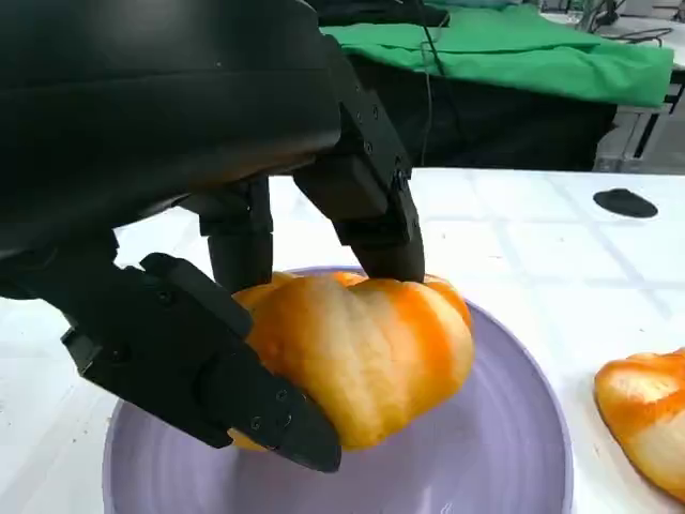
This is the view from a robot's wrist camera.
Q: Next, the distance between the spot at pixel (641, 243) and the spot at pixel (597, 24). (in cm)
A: approx 101.8 cm
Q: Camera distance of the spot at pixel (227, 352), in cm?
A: I'd estimate 9.2 cm.
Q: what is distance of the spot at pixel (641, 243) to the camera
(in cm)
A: Somewhere near 35.8 cm.
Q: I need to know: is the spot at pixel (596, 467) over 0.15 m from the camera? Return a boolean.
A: True
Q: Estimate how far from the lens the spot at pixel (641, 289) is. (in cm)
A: The depth is 30.3 cm.
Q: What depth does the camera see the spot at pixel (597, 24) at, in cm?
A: It's 108.0 cm away.
